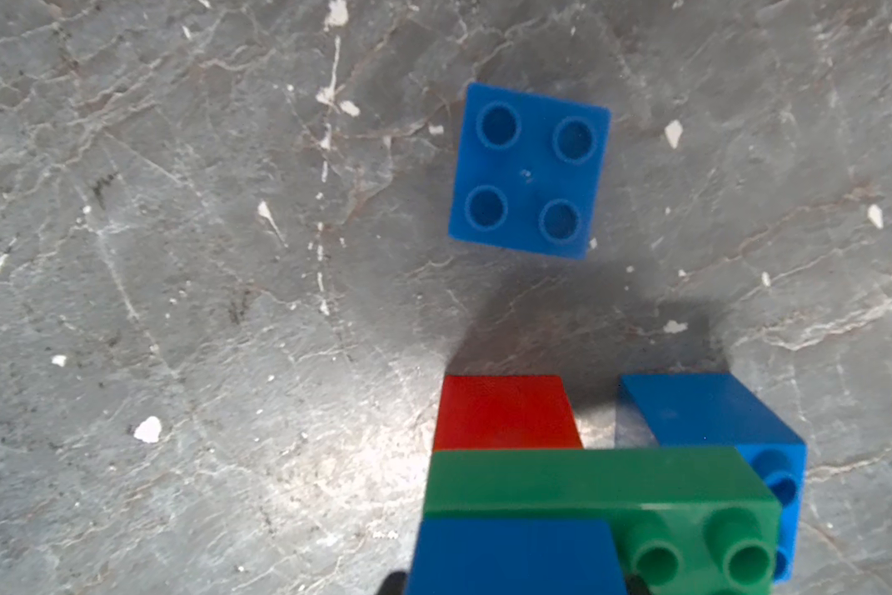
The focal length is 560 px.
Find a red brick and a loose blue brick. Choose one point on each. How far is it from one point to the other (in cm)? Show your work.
Red brick: pixel (500, 411), depth ≈ 13.0 cm
Loose blue brick: pixel (529, 169), depth ≈ 12.2 cm
Gap across the image ≈ 5.1 cm
Depth gap = 13.0 − 12.2 = 0.8 cm
Straight-line distance = √(gap across the image² + depth gap²) = √(5.1² + 0.8²) = 5.2 cm
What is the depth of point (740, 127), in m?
0.14
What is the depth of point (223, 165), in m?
0.14
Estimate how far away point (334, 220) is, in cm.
14.1
